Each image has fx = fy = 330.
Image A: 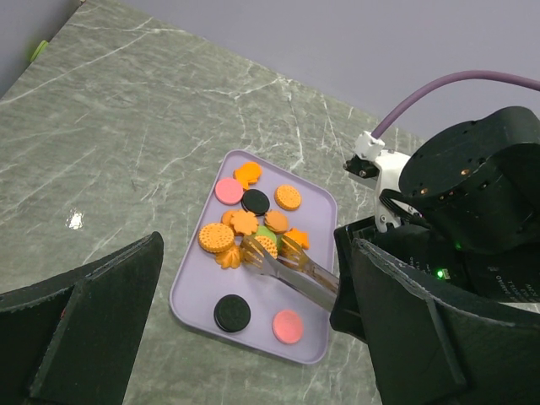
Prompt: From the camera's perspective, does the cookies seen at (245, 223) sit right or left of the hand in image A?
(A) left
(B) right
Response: (A) left

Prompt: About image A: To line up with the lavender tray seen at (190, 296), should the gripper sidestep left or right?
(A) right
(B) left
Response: (B) left

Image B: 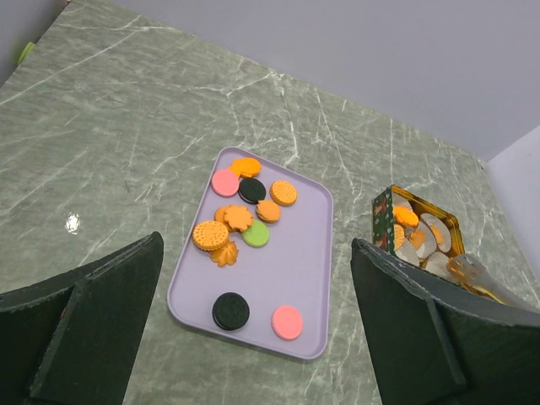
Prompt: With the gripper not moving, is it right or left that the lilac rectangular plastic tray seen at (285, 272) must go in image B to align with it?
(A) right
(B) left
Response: (B) left

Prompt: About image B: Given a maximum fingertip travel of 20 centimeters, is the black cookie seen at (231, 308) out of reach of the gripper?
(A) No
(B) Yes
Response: (B) Yes

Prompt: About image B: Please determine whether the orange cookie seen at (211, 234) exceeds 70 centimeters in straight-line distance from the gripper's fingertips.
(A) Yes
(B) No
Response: (B) No

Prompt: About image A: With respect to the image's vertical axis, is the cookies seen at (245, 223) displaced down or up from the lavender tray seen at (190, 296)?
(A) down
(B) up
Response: (B) up

